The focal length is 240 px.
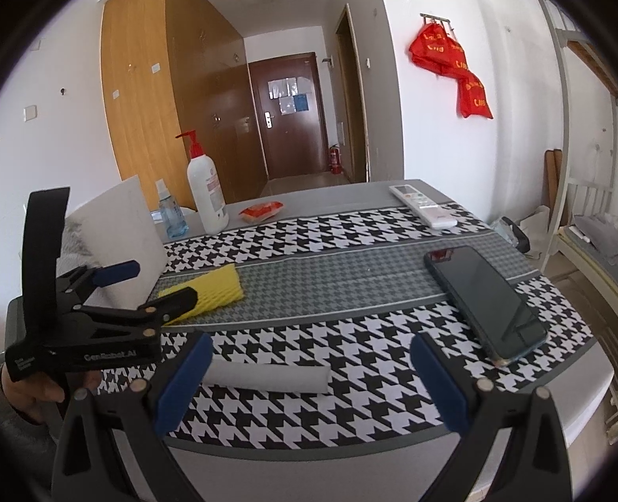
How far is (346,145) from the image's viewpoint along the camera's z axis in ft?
9.309

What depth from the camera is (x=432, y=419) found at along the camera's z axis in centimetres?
11.8

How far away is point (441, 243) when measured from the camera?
0.969 ft

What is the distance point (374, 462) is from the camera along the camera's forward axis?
0.334 feet

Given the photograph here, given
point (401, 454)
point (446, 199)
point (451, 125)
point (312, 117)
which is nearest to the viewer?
point (401, 454)

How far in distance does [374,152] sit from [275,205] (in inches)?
63.34

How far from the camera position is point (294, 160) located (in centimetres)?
368.3

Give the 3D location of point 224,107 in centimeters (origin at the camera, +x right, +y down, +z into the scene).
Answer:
(-81.1, -139.9, 194.7)

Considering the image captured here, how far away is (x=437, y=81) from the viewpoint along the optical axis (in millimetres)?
954

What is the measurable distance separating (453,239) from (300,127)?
3666mm

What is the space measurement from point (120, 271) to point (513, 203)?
211.3cm

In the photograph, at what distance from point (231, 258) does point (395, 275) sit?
0.746 feet

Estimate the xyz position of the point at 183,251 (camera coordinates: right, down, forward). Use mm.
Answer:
(-225, -1, 391)

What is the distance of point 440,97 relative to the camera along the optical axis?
3.299 ft

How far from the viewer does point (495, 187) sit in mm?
1270

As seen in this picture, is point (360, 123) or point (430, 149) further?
point (360, 123)

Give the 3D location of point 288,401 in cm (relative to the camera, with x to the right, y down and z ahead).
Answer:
(-1.5, 10.9, 15.1)

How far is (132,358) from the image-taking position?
103 millimetres

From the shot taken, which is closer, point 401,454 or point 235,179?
point 401,454

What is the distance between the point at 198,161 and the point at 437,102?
131.1cm

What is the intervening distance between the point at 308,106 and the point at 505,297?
12.514ft

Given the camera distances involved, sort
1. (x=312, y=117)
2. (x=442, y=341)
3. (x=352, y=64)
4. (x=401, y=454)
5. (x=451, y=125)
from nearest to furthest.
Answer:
(x=401, y=454), (x=442, y=341), (x=451, y=125), (x=352, y=64), (x=312, y=117)

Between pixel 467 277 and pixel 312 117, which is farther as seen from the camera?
pixel 312 117
